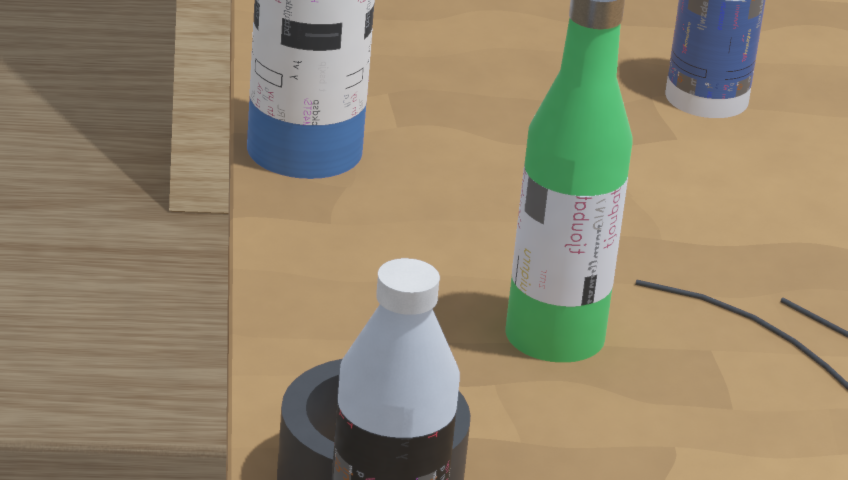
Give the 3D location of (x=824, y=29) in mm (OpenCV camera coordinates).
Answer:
(293, -154, 2014)

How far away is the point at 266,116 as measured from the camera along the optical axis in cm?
176.4

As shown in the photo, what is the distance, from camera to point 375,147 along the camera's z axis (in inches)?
71.58

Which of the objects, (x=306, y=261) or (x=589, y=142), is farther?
(x=306, y=261)

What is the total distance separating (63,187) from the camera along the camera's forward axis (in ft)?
10.317

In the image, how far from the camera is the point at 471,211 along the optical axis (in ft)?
5.773

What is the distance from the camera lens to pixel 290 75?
1739mm

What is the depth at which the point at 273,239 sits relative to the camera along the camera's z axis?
5.619 feet

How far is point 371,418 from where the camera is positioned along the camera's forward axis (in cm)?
135.5

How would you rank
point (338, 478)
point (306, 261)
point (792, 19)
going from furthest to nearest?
point (792, 19), point (306, 261), point (338, 478)

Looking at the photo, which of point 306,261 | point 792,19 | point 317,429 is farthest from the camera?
point 792,19

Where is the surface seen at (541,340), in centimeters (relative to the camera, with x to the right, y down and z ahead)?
(6.9, 5.9, 161.7)

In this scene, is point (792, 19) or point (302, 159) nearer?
point (302, 159)

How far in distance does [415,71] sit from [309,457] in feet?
1.686

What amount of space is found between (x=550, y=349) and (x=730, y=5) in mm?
340

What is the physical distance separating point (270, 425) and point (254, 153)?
29.0 centimetres

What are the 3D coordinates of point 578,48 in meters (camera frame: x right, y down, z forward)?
(0.086, -0.106, 1.532)

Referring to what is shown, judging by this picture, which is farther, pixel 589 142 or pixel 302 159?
pixel 302 159

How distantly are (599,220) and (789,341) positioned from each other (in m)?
0.163

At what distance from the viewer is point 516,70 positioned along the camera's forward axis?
192.4cm

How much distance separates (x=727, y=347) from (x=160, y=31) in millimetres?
1927

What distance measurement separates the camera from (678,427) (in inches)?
62.10

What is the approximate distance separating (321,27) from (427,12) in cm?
27.8
